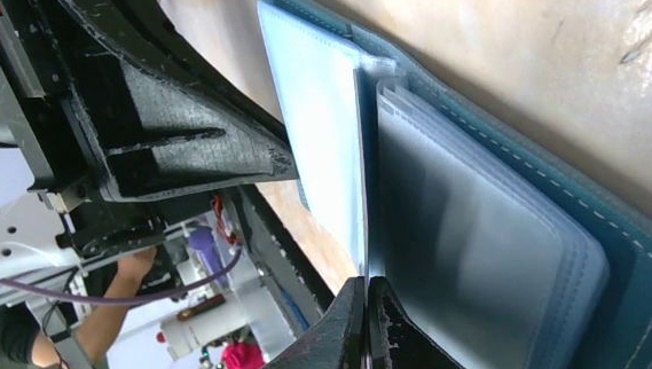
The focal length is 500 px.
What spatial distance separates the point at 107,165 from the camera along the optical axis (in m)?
0.217

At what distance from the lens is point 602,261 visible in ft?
0.242

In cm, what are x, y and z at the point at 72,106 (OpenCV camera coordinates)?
(-9.8, -3.0, 20.7)

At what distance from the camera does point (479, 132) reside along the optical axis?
98mm

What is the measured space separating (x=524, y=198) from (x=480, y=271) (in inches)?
1.00

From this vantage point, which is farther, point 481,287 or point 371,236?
point 371,236

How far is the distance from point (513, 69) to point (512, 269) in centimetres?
3.8

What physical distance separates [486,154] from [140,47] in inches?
6.10

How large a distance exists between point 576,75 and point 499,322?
0.056 metres

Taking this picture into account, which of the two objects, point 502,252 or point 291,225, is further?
point 291,225

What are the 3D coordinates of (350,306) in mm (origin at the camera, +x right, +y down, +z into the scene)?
(6, 28, 113)

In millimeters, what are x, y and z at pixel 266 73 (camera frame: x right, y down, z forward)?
(-27, -51, 239)

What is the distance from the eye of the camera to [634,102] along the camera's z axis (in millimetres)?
68

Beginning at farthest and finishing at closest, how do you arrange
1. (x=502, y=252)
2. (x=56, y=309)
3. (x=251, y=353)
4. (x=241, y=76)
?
(x=251, y=353)
(x=56, y=309)
(x=241, y=76)
(x=502, y=252)

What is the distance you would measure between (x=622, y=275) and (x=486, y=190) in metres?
0.029

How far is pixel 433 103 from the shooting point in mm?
111

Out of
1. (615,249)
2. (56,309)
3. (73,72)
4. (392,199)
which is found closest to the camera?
(615,249)

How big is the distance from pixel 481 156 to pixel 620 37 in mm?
35

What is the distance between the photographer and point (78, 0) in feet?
0.628

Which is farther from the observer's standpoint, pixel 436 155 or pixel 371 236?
pixel 371 236

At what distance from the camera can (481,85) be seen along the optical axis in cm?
9.8

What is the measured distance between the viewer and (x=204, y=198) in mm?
523

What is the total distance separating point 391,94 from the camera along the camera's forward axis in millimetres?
117
